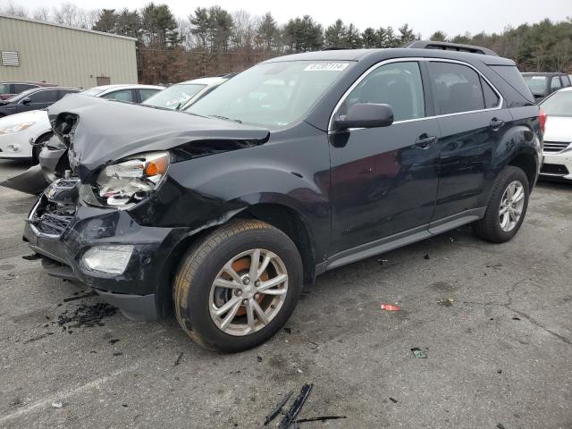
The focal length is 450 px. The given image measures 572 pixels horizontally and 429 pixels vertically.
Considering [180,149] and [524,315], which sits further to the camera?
[524,315]

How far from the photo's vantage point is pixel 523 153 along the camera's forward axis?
14.5 feet

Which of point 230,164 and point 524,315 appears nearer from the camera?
point 230,164

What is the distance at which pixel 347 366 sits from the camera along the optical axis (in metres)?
2.55

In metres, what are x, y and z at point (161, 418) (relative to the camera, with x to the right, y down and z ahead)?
(-0.59, 0.97, 2.13)

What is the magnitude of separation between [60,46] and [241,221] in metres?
28.4

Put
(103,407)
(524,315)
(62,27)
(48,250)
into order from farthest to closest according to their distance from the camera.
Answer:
(62,27), (524,315), (48,250), (103,407)

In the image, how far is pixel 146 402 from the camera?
7.33 feet

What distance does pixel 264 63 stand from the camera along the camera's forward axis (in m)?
3.98

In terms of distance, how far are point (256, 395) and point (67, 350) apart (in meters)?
1.18

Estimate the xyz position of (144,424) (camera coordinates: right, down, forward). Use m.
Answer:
(-0.66, 0.98, 2.09)

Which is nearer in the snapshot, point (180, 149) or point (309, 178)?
point (180, 149)

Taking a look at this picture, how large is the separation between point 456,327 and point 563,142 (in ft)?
18.0

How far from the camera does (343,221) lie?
3018 mm

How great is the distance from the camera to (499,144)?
13.5ft

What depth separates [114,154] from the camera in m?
2.37

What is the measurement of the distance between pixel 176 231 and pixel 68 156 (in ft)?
3.95

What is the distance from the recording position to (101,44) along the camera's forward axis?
28.2 metres

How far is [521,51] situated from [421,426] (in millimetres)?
56872

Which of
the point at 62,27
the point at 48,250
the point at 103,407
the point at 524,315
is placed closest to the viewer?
the point at 103,407

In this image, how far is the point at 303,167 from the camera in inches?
108

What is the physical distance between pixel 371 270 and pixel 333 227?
1.10 meters

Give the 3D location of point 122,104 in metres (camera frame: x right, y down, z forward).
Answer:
(-1.16, -0.78, 3.17)
